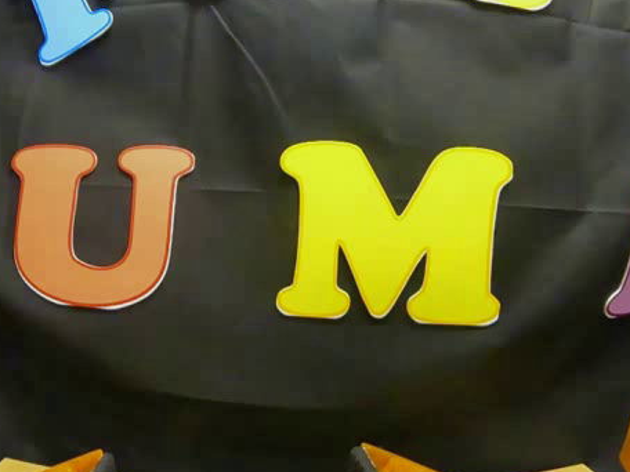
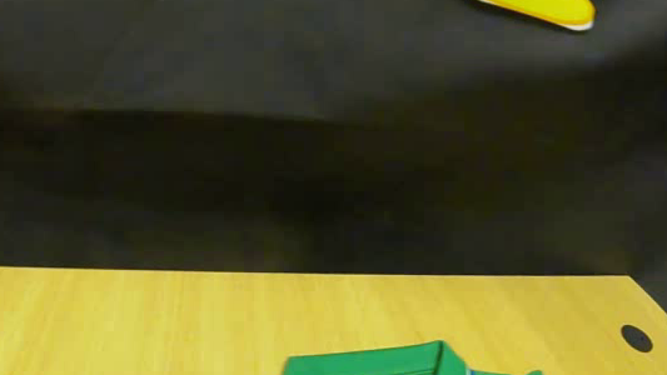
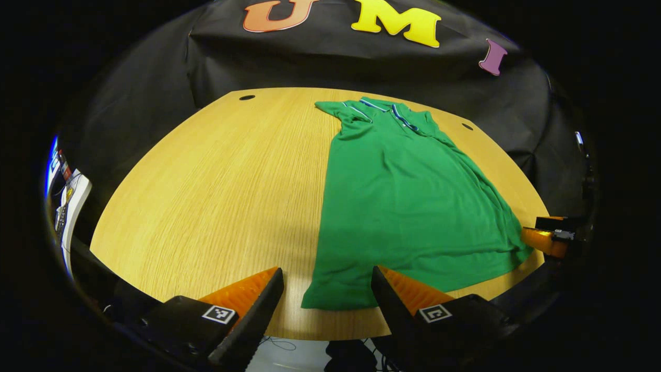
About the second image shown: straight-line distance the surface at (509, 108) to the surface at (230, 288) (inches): 13.4
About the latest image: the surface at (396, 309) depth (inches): 2.8
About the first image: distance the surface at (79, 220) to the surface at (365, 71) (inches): 18.5
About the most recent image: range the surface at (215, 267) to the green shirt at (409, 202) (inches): 9.8
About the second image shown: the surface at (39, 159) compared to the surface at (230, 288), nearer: surface at (39, 159)
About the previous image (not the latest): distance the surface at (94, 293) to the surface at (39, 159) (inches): 5.5
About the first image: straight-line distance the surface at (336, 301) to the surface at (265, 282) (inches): 3.9
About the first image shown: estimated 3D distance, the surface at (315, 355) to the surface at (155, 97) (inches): 18.7
